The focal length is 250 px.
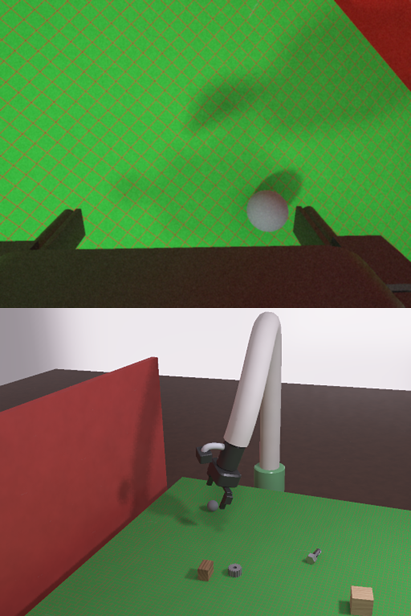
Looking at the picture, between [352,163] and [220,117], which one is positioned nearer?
[220,117]

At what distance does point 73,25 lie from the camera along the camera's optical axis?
0.160 meters

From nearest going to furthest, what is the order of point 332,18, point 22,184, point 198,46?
point 22,184 < point 198,46 < point 332,18

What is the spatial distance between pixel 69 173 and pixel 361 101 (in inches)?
9.07

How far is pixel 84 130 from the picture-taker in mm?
162

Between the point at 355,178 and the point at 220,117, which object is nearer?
the point at 220,117

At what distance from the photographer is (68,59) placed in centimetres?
15.9

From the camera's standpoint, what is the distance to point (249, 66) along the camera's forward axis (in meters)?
0.187

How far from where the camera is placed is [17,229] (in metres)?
0.154

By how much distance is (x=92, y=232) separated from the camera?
0.164 meters

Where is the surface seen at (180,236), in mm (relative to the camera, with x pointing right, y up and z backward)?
(-18, -59, -177)

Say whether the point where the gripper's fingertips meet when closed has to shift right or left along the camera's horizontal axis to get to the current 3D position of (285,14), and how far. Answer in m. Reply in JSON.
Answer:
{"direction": "right", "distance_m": 0.068}

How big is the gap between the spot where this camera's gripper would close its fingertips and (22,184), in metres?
0.118

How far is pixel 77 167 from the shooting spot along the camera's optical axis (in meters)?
0.162

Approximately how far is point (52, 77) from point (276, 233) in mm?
190

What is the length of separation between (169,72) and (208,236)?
0.120 metres

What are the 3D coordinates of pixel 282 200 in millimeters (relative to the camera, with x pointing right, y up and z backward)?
(52, -31, -169)

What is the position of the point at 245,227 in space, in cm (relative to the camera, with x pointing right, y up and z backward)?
(3.0, -5.6, -18.8)

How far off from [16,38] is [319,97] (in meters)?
0.214

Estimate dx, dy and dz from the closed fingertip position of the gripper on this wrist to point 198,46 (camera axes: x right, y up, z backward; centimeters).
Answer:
(0.1, 10.3, -7.4)

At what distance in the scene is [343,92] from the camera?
206 mm

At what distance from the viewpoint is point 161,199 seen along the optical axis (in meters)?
0.174

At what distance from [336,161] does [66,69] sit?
0.210 meters

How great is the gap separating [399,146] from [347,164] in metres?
0.055

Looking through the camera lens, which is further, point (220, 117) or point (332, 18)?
point (332, 18)

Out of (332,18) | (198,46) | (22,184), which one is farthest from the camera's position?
(332,18)
